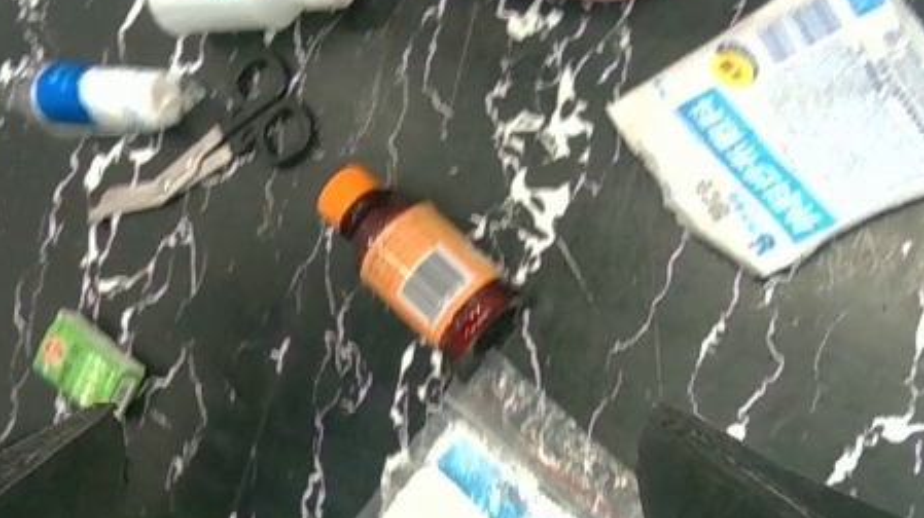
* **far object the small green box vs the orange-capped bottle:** the small green box
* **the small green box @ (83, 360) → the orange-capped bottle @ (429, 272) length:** 8 inches
